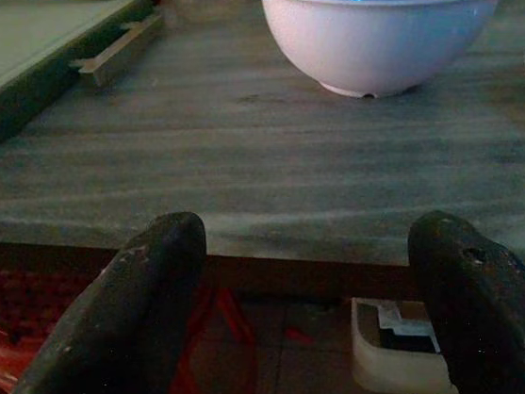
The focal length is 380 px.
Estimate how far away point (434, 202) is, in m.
0.175
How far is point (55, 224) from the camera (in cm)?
17.1
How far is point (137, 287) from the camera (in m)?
0.065
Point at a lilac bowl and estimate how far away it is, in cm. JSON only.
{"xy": [376, 34], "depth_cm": 20.2}
